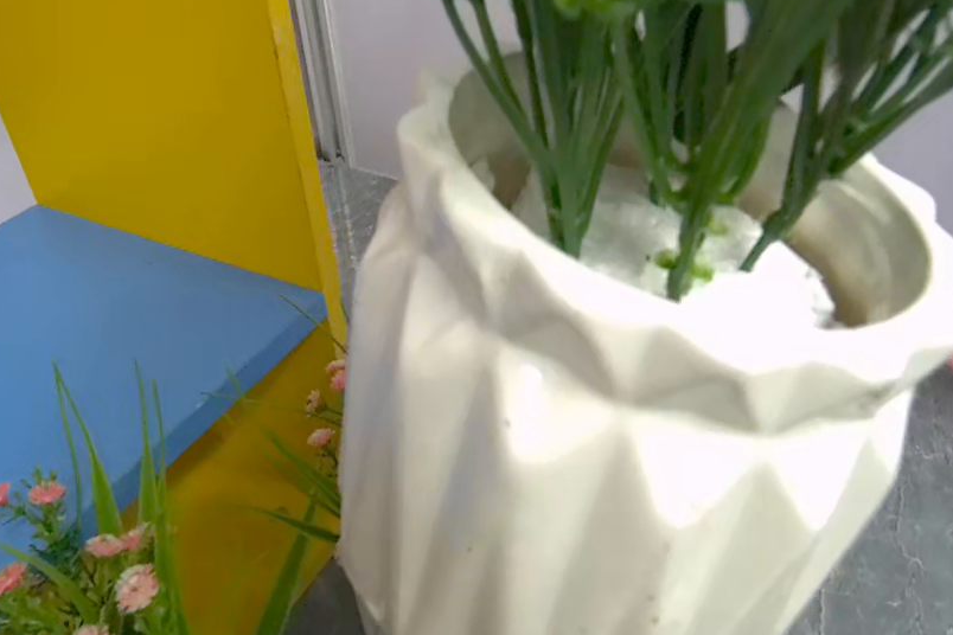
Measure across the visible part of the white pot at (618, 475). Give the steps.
True size: about 8.2 cm
Edges: (349, 376), (889, 486)
Size in pixels = sqrt((889 - 349)^2 + (486 - 376)^2) = 551 px
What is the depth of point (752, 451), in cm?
9.9
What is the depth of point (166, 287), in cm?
38.0
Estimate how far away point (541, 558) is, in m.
0.107
